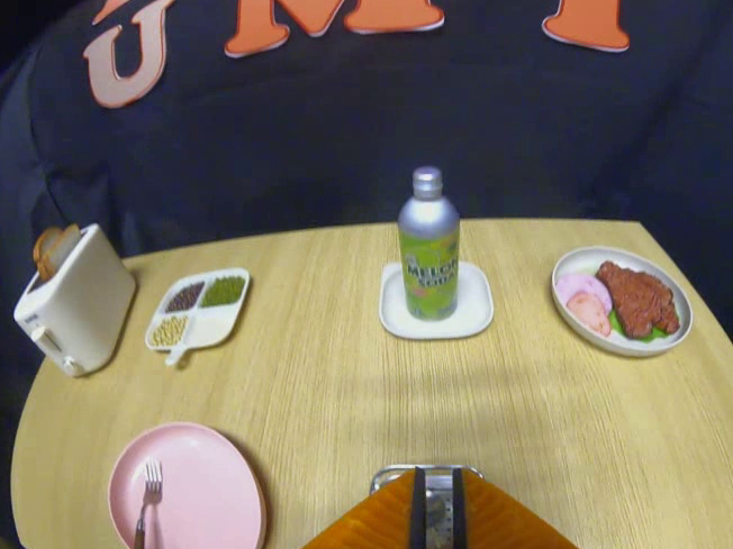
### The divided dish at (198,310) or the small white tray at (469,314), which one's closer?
The small white tray.

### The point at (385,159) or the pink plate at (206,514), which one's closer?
The pink plate at (206,514).

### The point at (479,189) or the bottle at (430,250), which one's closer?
The bottle at (430,250).

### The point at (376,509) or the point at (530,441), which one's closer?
The point at (376,509).

